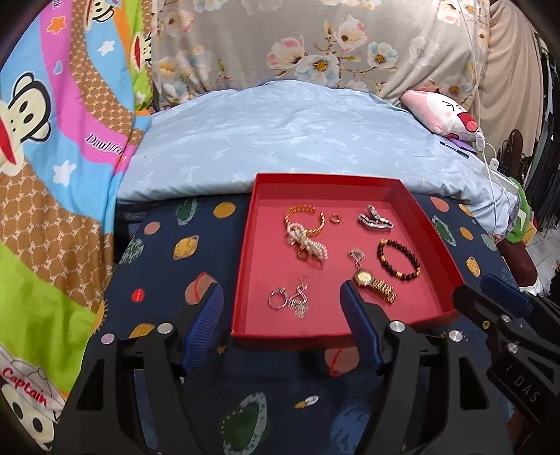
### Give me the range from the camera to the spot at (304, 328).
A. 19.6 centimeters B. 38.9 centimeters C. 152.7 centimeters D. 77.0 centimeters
A. 19.6 centimeters

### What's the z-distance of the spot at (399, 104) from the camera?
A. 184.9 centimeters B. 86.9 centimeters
B. 86.9 centimeters

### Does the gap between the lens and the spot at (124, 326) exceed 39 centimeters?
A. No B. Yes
A. No

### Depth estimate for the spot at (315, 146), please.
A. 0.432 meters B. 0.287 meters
A. 0.432 meters

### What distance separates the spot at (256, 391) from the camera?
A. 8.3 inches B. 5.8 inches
B. 5.8 inches

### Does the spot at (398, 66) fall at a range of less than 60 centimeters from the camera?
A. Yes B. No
B. No

